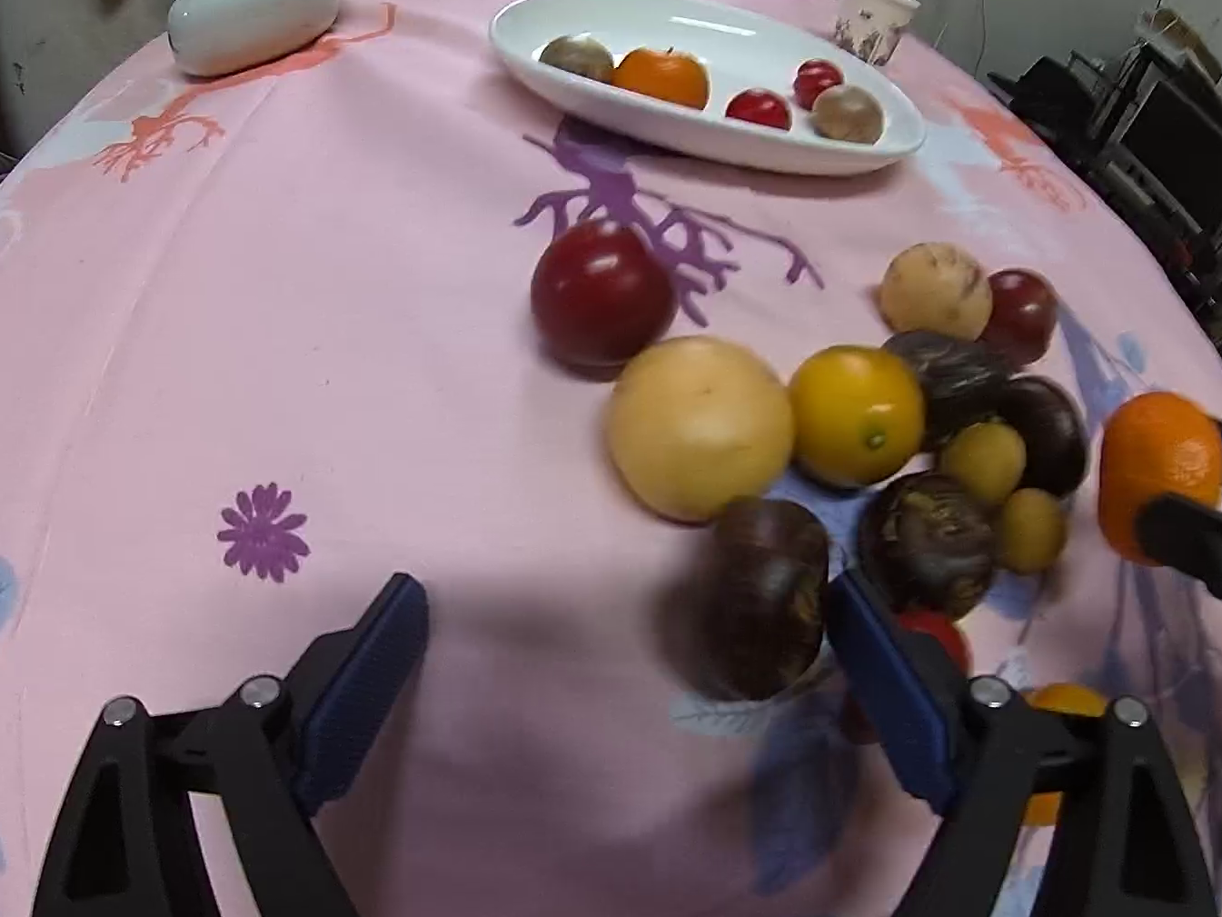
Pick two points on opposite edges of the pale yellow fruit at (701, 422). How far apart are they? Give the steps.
Actual size ≈ 4.5 cm
Edges: (612, 467), (781, 383)
Apparent size = √((781 - 612)² + (467 - 383)²) = 189 px
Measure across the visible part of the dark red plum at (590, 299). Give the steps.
Actual size ≈ 3.8 cm
Edges: (540, 339), (653, 252)
Apparent size = √((653 - 540)² + (339 - 252)²) = 143 px
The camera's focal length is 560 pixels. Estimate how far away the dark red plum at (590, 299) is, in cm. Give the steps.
Depth = focal length × actual size / apparent size = 560 × 3.8 / 143 = 14.9 cm
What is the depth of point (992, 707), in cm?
6.3
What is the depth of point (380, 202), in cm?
18.5
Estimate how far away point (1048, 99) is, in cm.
82.4
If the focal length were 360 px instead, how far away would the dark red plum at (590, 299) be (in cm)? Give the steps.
Depth = focal length × actual size / apparent size = 360 × 3.8 / 143 = 9.6 cm
